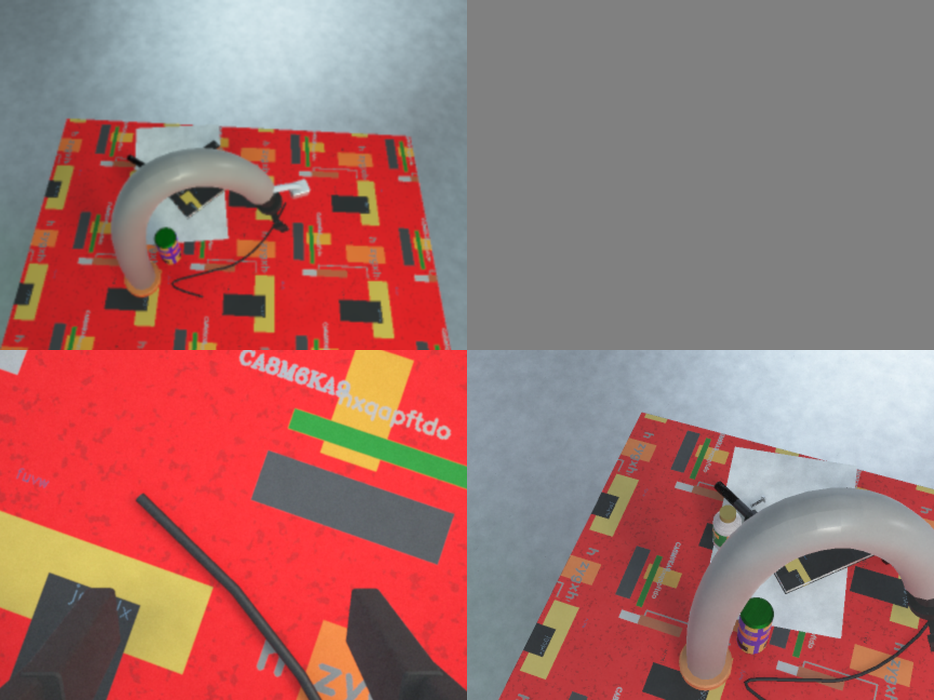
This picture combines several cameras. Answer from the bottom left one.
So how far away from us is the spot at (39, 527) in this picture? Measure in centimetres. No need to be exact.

about 20 cm

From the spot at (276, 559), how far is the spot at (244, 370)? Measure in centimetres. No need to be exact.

about 11 cm

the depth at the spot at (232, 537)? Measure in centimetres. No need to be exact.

about 20 cm

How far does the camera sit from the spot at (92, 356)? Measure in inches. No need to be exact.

about 8 in

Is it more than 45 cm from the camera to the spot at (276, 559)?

no

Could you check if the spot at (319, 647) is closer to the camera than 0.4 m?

yes

